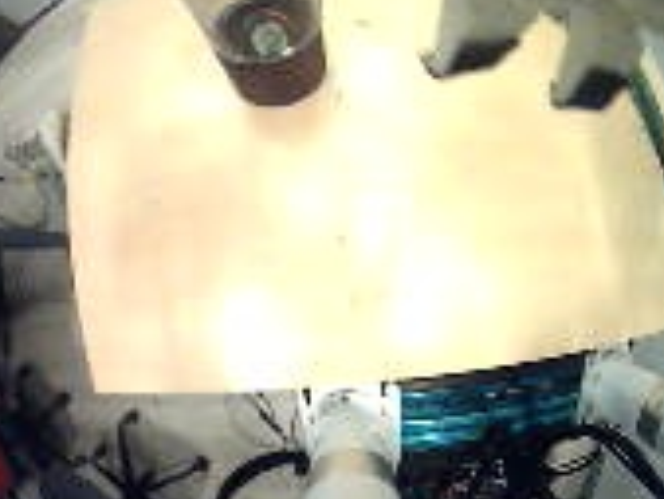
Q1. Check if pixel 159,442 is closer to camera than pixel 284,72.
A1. no

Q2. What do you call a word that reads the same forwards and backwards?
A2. A word that reads the same in both directions is called a palindrome.

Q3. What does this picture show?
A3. It shows a pale, brightly lit tabletop seen from above, with a dark round container and two grey gripper fingers near the top, and robot equipment and cables along the bottom.

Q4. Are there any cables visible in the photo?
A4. Yes, there are black cables near the bottom of the photo.

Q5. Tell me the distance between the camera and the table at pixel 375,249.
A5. 13.5 in

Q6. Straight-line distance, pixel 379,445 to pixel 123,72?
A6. 25.0 in

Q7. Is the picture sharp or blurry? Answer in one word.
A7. Blurry

